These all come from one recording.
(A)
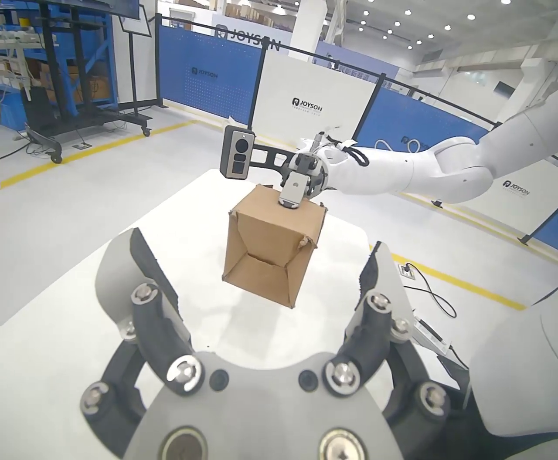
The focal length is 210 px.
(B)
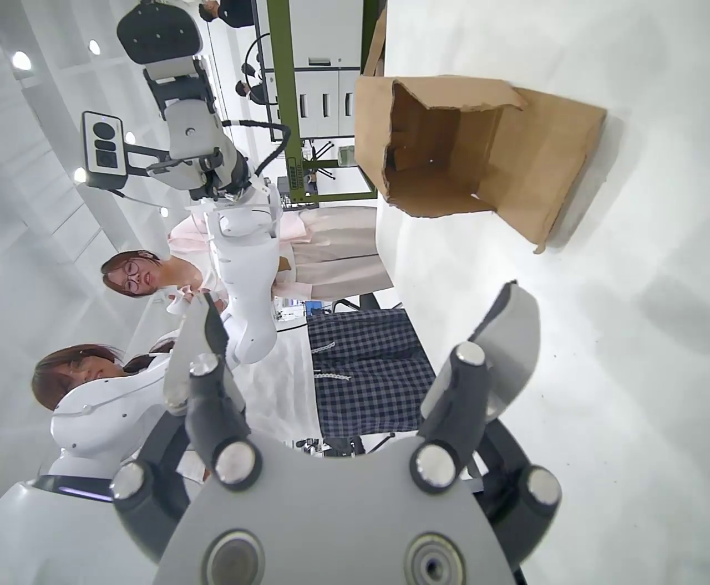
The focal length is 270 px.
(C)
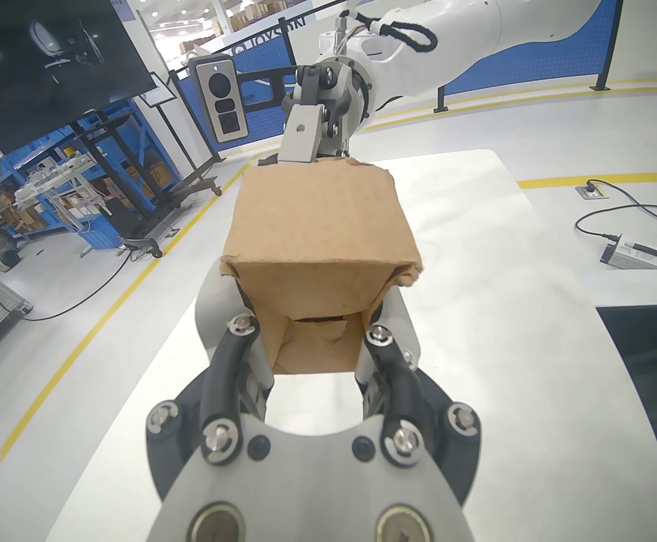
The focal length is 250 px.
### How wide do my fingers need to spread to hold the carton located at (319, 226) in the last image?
6.1 cm

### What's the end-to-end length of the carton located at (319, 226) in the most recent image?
10.1 cm

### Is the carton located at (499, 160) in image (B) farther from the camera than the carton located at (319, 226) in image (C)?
yes

